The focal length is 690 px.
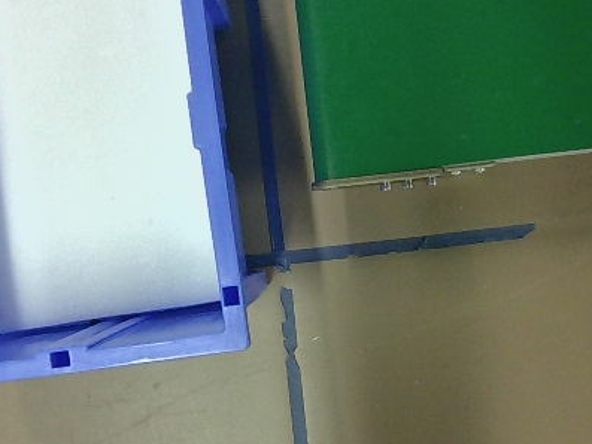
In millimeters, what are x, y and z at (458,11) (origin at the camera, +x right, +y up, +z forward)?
(100, 129, 428)

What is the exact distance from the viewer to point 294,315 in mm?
498

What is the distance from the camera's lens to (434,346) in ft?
1.612

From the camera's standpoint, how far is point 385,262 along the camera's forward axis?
1.622ft

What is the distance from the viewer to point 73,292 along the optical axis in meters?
0.478

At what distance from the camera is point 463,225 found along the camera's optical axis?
0.491 m

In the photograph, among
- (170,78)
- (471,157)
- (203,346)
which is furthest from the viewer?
(170,78)

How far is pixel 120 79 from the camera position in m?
0.480

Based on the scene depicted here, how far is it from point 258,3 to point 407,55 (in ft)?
0.434

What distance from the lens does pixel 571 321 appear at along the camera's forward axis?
486mm

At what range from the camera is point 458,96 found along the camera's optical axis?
1.398 ft

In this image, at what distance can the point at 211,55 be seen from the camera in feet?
1.282

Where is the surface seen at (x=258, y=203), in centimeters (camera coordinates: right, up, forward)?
(-2.7, 1.3, 50.0)

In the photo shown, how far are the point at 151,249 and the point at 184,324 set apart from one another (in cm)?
7.1

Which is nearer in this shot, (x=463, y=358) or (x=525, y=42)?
(x=525, y=42)

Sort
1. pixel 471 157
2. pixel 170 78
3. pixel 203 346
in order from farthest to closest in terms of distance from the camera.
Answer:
pixel 170 78
pixel 471 157
pixel 203 346

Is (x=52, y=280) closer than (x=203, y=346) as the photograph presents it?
No

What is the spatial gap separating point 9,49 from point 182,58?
120 mm

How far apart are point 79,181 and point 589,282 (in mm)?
365

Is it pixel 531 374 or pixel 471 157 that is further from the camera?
pixel 531 374

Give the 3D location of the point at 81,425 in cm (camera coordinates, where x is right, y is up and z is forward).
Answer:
(-15.8, -15.0, 50.6)

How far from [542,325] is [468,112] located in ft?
0.556

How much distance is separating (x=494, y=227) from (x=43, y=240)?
12.42 inches
